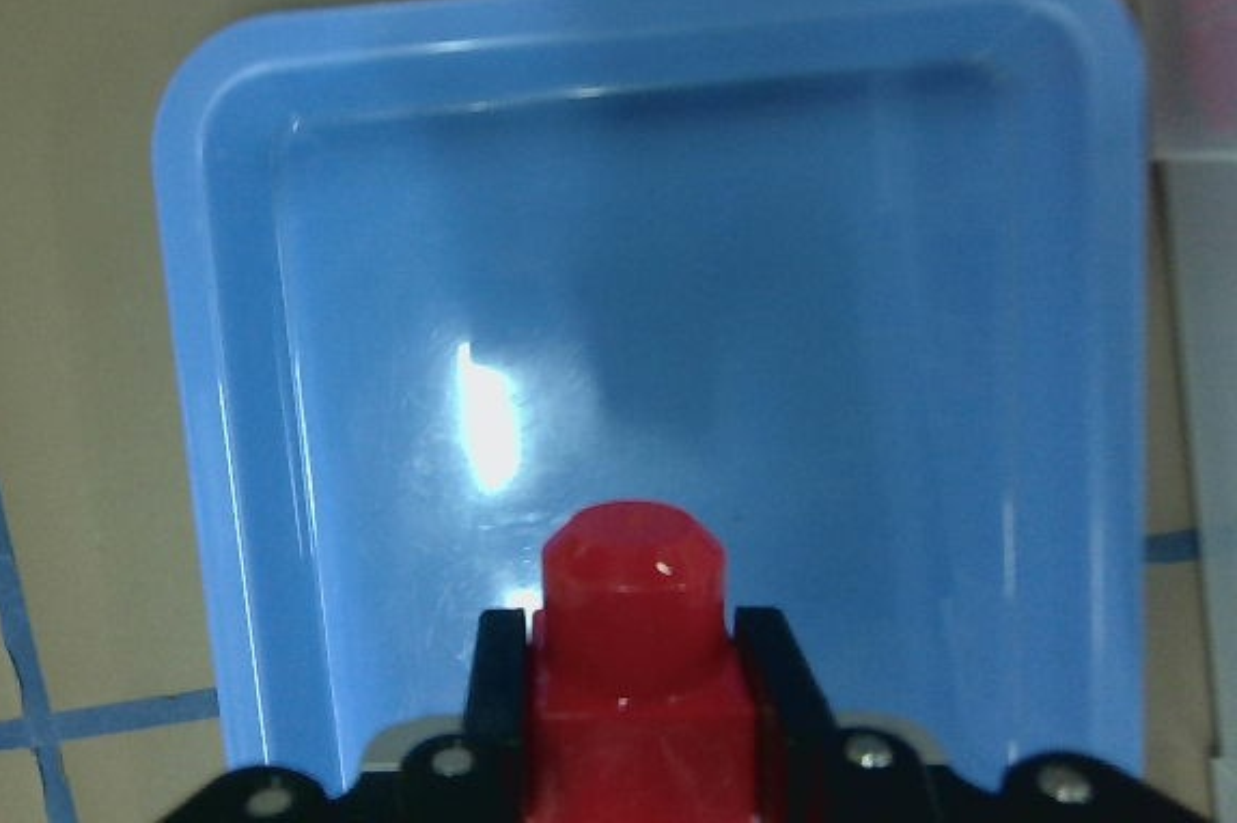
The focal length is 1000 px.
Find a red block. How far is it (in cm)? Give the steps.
Pixel: (632, 649)
Edges: (531, 661), (742, 661)
Apparent size = 742 - 531 = 211 px
Actual size ~ 2.9 cm
Distance from the camera = focal length * actual size / apparent size = 1000 * 2.9 / 211 = 13.7 cm
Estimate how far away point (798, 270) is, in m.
0.296
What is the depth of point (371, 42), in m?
0.266
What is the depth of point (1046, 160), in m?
0.274
